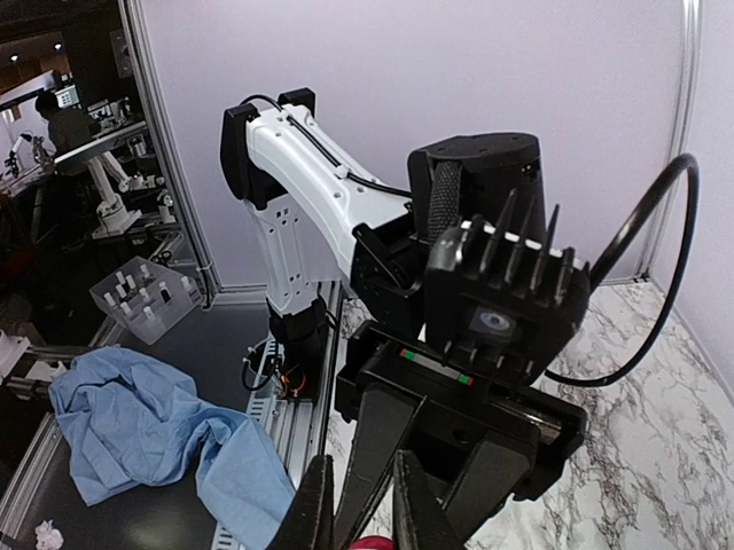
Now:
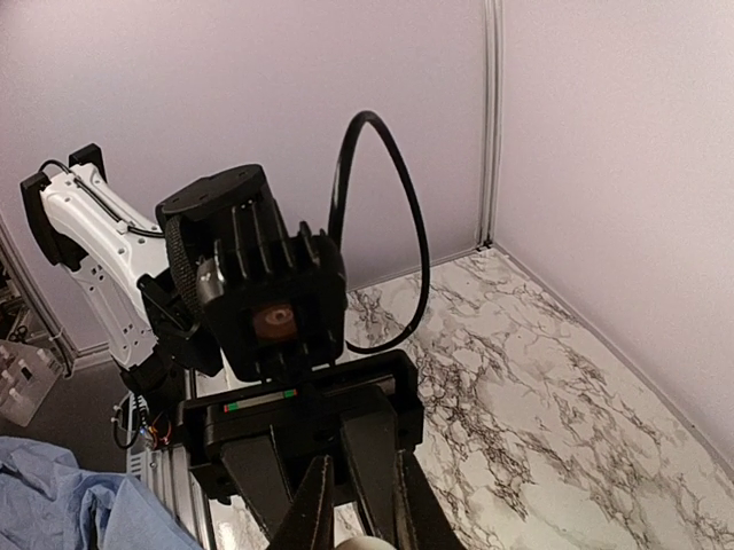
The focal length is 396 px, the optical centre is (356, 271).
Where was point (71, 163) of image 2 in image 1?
[282, 101]
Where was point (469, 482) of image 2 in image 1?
[579, 510]
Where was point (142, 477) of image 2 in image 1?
[261, 422]
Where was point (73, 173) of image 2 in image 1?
[286, 111]
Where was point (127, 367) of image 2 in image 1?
[282, 314]
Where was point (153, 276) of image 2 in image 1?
[371, 227]
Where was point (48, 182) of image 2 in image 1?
[257, 115]
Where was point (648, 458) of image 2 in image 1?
out of view
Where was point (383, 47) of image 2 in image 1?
[585, 55]
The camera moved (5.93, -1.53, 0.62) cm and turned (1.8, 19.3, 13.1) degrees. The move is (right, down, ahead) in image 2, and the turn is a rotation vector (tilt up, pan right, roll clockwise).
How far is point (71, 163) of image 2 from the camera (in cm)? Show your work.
Match in image 1: (282, 101)
Lens distortion: too large to triangulate
Depth ≈ 31.7 cm
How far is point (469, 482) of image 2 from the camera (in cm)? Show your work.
Match in image 1: (579, 510)
Lens distortion: too large to triangulate
Depth ≈ 46.2 cm
